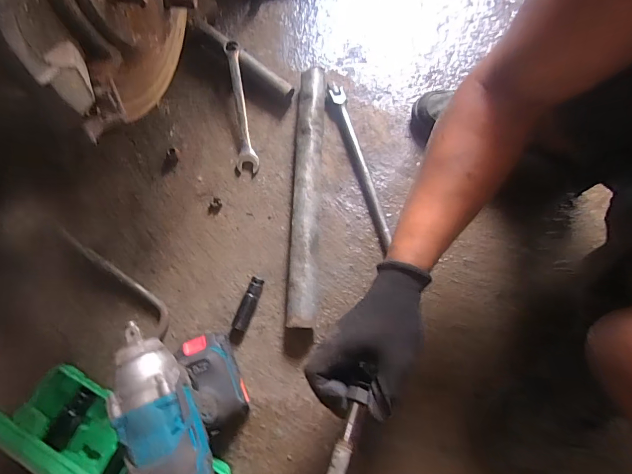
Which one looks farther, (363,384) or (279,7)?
(279,7)

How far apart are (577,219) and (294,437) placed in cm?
53.1

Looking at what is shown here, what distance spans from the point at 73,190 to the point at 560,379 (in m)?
0.751

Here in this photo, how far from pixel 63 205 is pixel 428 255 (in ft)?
1.813

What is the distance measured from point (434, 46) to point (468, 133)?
1.301ft

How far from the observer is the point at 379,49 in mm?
656

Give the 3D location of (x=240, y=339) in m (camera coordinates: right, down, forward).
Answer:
(-0.110, 0.149, 0.511)

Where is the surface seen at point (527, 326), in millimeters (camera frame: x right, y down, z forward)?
(298, 127, 529)

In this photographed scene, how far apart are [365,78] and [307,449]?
0.596 m

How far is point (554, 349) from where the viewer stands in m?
0.510

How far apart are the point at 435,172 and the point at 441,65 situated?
38.8cm

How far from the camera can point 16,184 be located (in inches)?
19.98

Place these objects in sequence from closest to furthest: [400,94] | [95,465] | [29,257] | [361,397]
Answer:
[361,397]
[95,465]
[29,257]
[400,94]

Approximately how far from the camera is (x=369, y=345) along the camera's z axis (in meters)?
0.332

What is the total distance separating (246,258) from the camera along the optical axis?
21.10 inches

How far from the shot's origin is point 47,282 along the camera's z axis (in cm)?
53.2

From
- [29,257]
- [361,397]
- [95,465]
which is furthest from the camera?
[29,257]

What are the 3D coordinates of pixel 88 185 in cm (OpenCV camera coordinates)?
(-37.1, -8.3, 55.4)

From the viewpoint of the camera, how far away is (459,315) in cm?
53.3

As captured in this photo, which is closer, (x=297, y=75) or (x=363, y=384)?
(x=363, y=384)

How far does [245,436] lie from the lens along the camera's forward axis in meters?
0.476

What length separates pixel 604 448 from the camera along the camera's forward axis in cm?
44.0

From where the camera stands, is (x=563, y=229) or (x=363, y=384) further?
(x=563, y=229)
